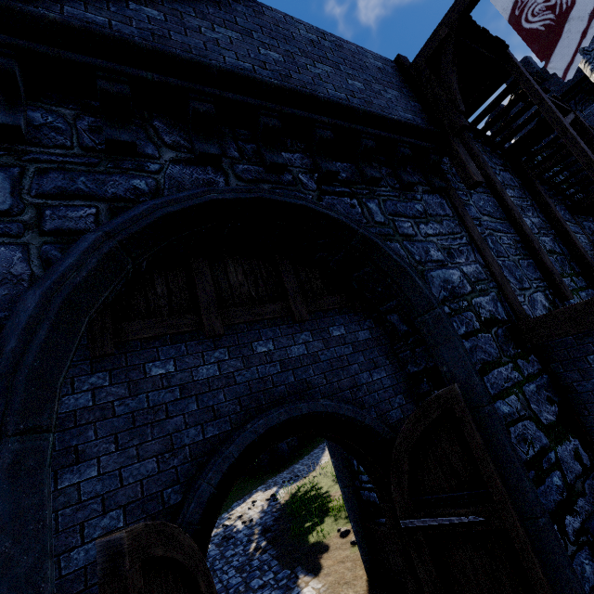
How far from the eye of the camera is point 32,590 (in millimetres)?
1781

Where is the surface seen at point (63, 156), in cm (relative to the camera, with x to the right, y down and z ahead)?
(-248, -150, 316)

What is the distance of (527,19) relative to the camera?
5.01 metres

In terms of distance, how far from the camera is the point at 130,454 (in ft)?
10.3

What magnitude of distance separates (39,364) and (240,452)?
2.13m

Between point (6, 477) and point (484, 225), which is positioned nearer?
point (6, 477)

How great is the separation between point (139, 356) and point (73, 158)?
2.30 metres

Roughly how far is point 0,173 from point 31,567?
323 cm

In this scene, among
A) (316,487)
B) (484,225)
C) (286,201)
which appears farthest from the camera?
(316,487)

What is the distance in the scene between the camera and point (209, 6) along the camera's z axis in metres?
4.75

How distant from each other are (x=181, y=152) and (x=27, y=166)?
1.61 meters

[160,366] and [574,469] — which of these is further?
[574,469]

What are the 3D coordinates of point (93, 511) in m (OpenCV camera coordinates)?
(-1.94, 2.05, 2.83)

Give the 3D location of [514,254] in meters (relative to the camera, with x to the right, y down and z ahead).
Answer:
(5.05, -0.98, 6.89)

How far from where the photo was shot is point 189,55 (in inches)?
154

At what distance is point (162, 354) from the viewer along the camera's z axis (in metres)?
3.67

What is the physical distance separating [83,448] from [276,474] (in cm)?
1871

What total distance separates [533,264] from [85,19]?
9.23 meters

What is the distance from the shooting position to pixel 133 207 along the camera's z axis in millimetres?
3262

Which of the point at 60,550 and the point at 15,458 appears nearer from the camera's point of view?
the point at 15,458

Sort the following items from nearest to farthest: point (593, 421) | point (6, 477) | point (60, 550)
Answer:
1. point (6, 477)
2. point (60, 550)
3. point (593, 421)

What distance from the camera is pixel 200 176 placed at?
3.86 metres

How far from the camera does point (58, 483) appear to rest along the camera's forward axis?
2809 millimetres
